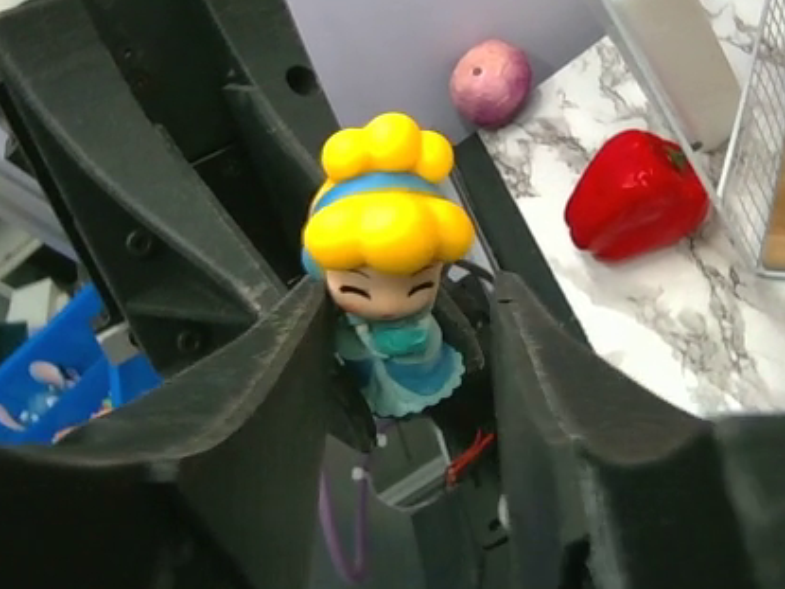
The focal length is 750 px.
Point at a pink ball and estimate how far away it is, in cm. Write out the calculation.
Location: (494, 76)
Opposite edges: (471, 122), (509, 46)
Span in pixels = √((509 - 471)² + (122 - 46)²) = 85 px
True span ≈ 7.4 cm
Distance = focal length × true span / span in pixels = 750 × 7.4 / 85 = 65.3 cm
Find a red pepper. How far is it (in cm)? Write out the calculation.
Location: (640, 199)
Opposite edges: (572, 232), (689, 163)
Span in pixels = √((689 - 572)² + (232 - 163)²) = 136 px
True span ≈ 8.9 cm
Distance = focal length × true span / span in pixels = 750 × 8.9 / 136 = 49.1 cm
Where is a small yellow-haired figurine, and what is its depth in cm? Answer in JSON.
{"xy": [384, 233], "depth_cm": 11.9}
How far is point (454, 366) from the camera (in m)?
0.151
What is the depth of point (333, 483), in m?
0.555
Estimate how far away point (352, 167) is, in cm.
13.0
